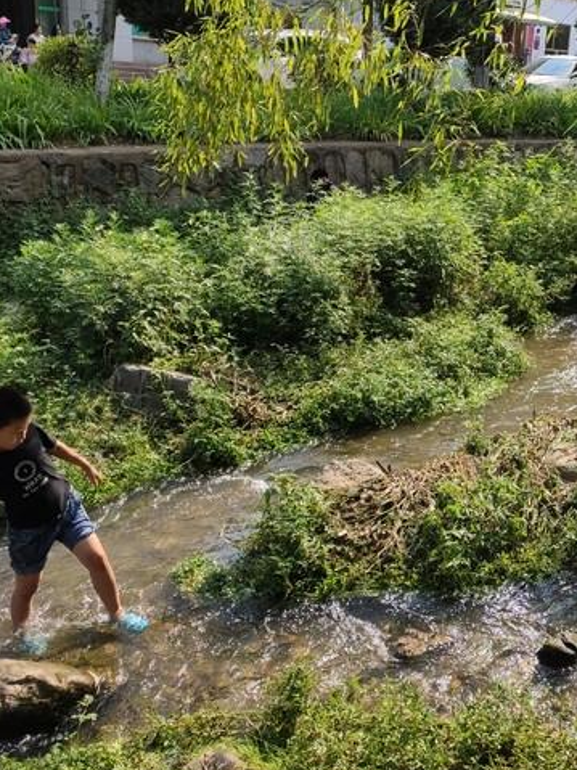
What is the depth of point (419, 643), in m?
5.219
